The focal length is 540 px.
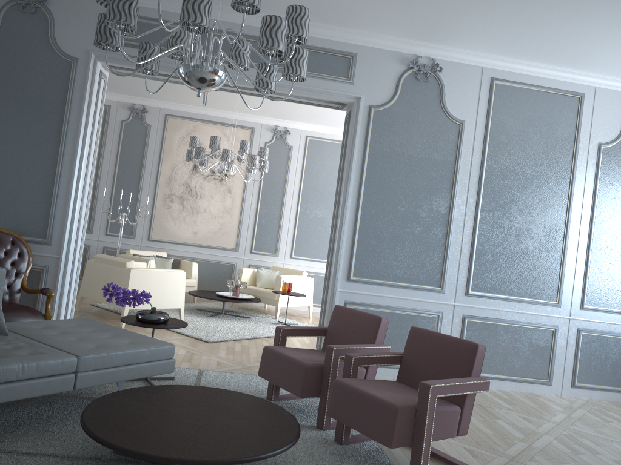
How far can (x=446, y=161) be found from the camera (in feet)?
14.6

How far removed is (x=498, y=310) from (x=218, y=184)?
4601 millimetres

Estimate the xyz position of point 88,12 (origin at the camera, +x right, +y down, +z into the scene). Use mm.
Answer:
(-1701, -1616, 4116)

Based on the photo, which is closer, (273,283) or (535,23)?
(535,23)

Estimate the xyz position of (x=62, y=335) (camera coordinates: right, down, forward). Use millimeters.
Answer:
(-1285, 585, 2788)

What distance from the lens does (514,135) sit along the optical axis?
4527 mm

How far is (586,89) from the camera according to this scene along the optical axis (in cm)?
462

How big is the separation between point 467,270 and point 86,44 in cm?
351

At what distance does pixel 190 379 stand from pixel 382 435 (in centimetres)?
165

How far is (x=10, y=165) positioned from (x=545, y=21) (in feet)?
13.2

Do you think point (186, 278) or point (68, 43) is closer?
point (68, 43)

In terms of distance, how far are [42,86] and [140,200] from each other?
370cm

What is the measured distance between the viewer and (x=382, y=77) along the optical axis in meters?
4.40

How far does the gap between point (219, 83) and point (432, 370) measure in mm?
1784

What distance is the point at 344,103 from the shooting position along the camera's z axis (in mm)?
4434

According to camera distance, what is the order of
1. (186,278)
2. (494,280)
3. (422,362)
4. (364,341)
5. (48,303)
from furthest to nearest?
(186,278)
(494,280)
(48,303)
(364,341)
(422,362)

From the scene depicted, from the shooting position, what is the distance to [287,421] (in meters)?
2.30

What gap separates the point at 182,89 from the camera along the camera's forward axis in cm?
689

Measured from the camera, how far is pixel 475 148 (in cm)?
448

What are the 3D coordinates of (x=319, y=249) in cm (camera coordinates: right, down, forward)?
(13, 40, 798)

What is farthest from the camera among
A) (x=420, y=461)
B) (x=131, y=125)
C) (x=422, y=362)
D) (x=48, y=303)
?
(x=131, y=125)

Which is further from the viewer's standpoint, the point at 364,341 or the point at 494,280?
the point at 494,280

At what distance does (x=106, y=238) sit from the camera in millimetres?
7601
